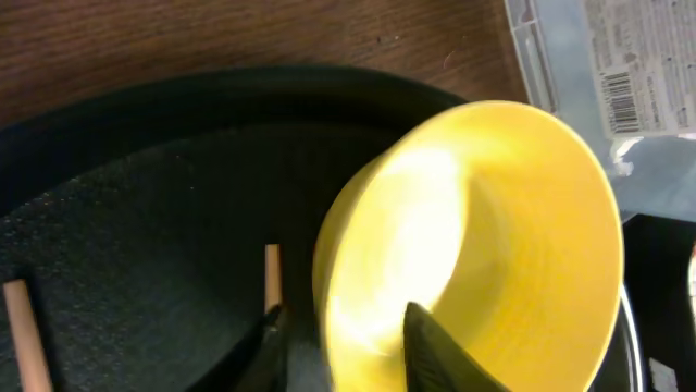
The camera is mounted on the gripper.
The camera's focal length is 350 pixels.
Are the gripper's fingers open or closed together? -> Open, with a gap between them
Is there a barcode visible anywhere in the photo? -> Yes, there is a barcode on a white label.
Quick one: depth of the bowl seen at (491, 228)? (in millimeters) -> 153
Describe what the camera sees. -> A yellow cup or bowl sits by a round black tray on a dark brown wooden surface, with two thin brown sticks also on the tray. A clear plastic container with a barcode label is at the upper right. Dark, blurry gripper fingers reach in from the bottom edge.
